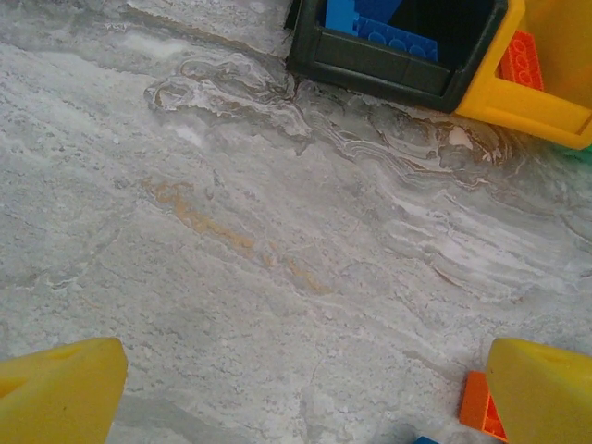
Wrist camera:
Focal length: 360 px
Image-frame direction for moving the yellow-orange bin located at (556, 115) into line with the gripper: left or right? left
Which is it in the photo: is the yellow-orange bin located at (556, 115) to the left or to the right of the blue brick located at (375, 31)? right
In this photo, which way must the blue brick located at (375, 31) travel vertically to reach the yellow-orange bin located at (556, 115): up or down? down
